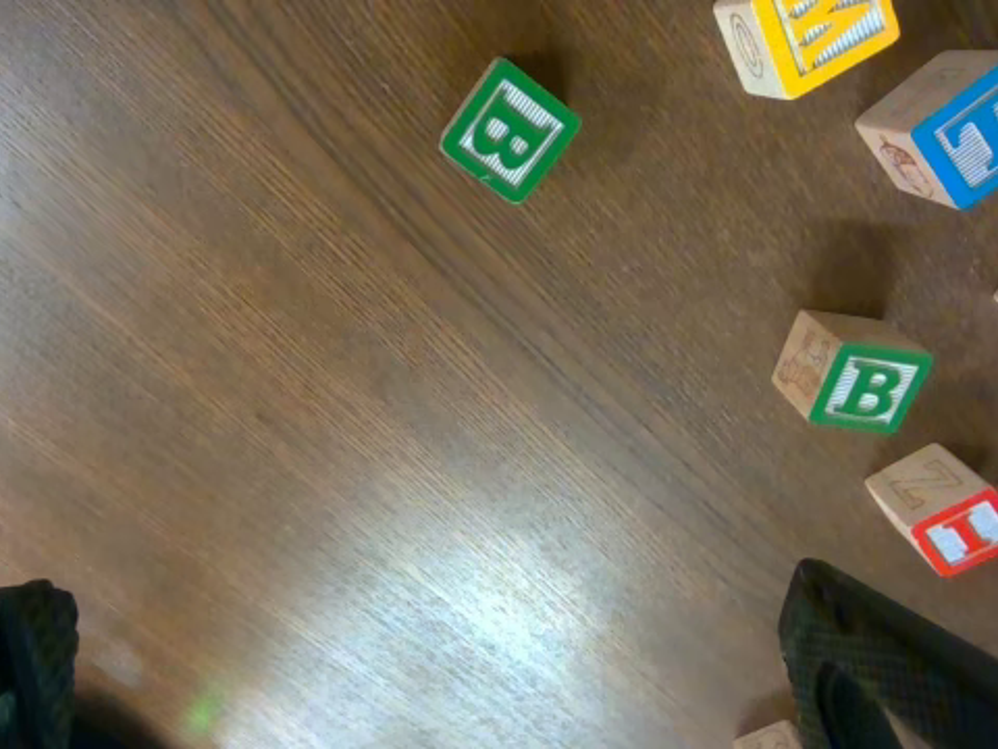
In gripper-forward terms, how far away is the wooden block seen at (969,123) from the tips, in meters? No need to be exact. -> 0.12
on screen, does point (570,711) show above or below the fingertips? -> below
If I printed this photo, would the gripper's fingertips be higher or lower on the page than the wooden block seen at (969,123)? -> lower
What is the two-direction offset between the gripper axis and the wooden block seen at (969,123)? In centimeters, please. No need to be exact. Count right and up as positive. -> [15, 5]
